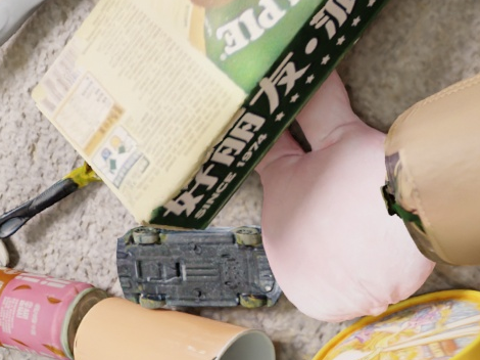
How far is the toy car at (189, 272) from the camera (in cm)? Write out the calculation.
Edges: (117, 269), (271, 269)
Physical size ≈ 10.3 cm
Apparent size = 271 - 117 = 154 px
Focal length ≈ 940 px
Depth = focal length · physical size / apparent size = 940 · 10.3 / 154 = 62.9 cm
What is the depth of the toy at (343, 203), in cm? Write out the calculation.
Edges: (330, 73), (412, 294)
Physical size ≈ 14.2 cm
Apparent size = √((412 - 330)² + (294 - 73)²) = 236 px
Depth = focal length · physical size / apparent size = 940 · 14.2 / 236 = 56.6 cm
